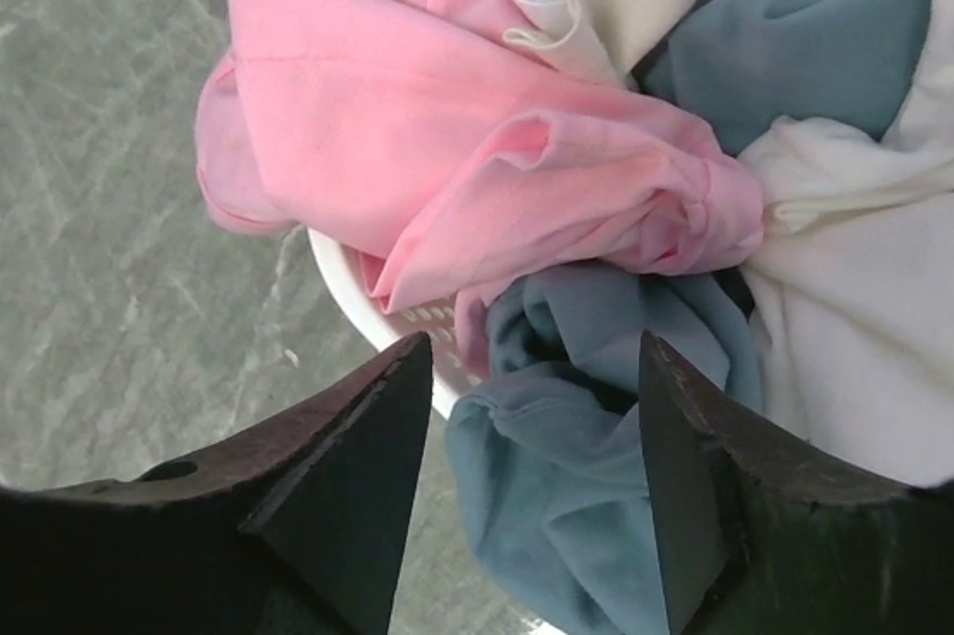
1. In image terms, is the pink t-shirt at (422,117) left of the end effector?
Yes.
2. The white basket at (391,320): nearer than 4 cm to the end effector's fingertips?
No.
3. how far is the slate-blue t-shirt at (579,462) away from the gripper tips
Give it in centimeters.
4.1
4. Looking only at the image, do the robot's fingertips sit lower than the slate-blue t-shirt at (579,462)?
No.
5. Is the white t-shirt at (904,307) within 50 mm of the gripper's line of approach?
No.
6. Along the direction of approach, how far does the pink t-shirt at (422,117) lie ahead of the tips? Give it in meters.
0.081
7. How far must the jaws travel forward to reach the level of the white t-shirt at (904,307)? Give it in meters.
0.028
